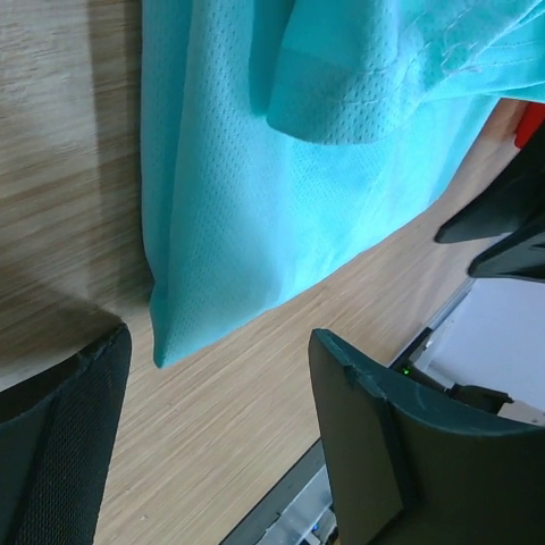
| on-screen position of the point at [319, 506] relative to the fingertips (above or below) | below |
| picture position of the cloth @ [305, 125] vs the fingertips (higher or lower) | higher |
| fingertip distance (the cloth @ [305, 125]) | 7.3 cm |
